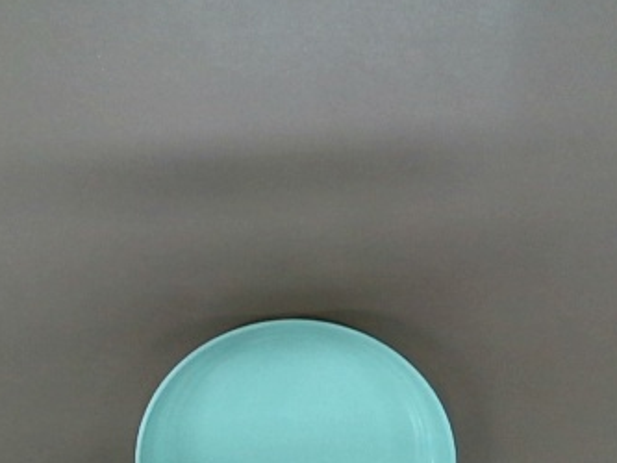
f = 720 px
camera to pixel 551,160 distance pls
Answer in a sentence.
The scene depth at pixel 551,160 is 42.8 centimetres.
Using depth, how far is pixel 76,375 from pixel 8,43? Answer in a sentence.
Measured point to point, pixel 76,375 and pixel 8,43 are 20.8 centimetres apart.
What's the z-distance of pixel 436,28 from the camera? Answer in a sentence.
Looking through the camera, pixel 436,28 is about 41.0 centimetres away.
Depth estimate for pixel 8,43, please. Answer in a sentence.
Pixel 8,43 sits 40.9 centimetres from the camera.
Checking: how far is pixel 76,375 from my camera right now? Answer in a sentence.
The range from the camera to pixel 76,375 is 45.7 centimetres.
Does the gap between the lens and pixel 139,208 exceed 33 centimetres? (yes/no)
yes
